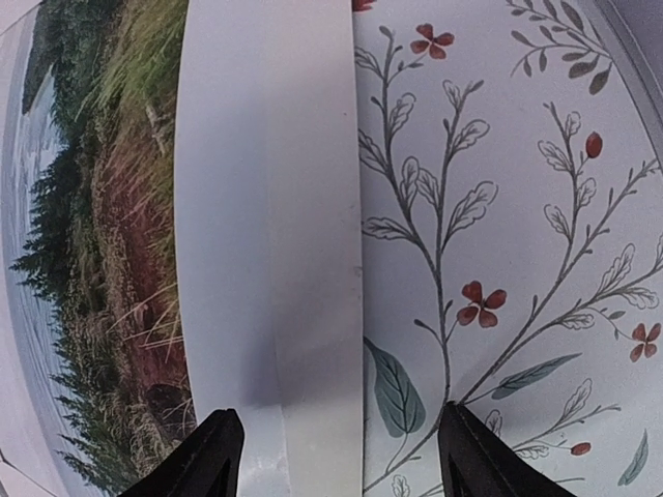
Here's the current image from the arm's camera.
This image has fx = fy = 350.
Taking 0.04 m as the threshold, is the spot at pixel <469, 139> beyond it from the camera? yes
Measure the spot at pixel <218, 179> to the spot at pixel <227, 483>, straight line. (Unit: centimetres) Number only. 8.8
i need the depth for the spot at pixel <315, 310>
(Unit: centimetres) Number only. 9.8
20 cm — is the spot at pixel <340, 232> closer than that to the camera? yes
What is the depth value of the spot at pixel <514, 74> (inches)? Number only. 3.2
